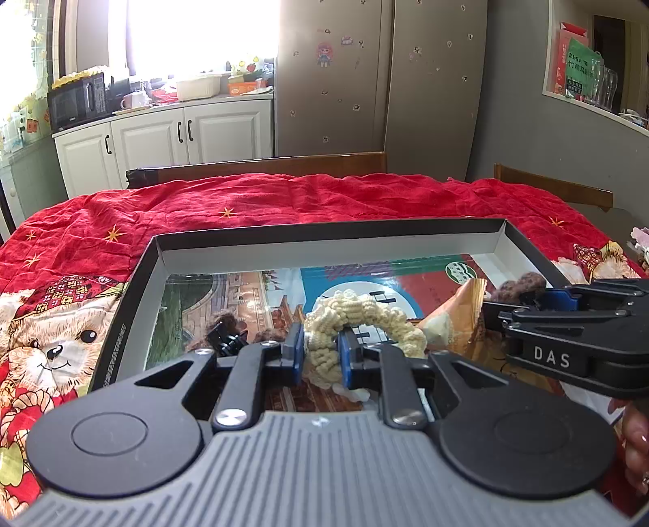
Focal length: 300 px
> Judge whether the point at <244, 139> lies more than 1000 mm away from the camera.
Yes.
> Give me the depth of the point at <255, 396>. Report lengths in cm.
Around 6.8 cm.
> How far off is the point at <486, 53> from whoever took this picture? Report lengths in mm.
Around 1051 mm.
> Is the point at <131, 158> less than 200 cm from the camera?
Yes.
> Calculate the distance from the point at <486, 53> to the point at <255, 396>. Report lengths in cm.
Around 163.9 cm.
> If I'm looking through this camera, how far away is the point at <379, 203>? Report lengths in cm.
Around 36.1 cm.
